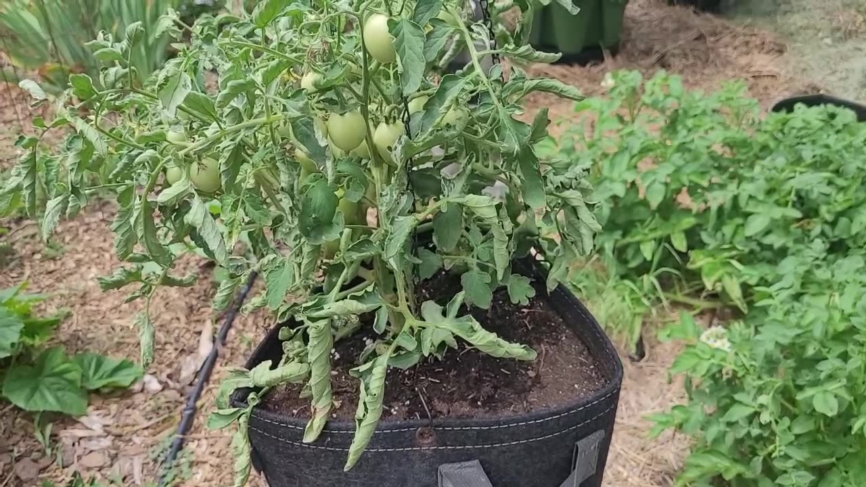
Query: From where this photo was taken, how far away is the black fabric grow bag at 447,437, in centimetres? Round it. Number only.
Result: 90
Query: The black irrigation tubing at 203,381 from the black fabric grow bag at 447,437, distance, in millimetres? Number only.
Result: 742
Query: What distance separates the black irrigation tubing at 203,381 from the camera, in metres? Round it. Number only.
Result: 1.56
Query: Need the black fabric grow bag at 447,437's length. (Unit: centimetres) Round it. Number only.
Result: 31
